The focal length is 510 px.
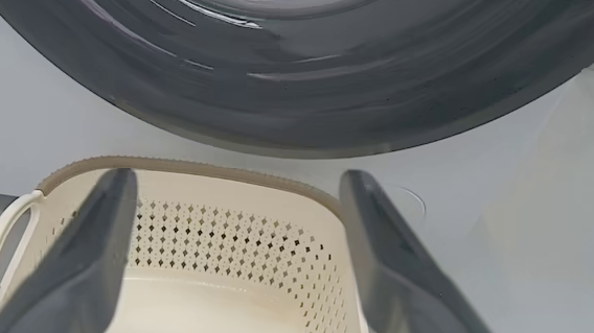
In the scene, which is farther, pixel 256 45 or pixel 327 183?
pixel 327 183

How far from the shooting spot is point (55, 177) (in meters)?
0.391

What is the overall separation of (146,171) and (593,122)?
2.613 feet

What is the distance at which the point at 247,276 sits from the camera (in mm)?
511

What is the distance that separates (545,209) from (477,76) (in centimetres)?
45.1

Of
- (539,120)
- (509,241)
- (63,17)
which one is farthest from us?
(509,241)

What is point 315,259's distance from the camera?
1.554ft

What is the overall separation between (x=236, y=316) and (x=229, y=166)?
142mm

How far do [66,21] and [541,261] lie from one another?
1.932 ft

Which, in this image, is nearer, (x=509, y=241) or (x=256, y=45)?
(x=256, y=45)

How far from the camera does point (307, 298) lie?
0.494 meters

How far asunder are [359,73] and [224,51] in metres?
0.094

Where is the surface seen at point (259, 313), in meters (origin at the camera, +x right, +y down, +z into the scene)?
(-0.036, 0.138, 0.504)

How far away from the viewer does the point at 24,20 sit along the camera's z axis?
12.86 inches

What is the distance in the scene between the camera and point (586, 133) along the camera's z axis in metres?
0.892

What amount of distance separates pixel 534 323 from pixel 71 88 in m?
0.522

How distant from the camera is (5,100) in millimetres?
414

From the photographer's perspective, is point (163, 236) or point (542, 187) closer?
point (163, 236)

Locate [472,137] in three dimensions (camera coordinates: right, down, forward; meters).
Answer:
(0.144, -0.024, 0.446)

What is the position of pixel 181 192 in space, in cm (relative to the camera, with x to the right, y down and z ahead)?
(-10.2, 2.4, 45.5)

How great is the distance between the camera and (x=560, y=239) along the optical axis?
69.4 cm

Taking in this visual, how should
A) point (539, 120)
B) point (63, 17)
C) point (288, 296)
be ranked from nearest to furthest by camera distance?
point (63, 17) → point (539, 120) → point (288, 296)

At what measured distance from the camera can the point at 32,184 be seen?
0.485m
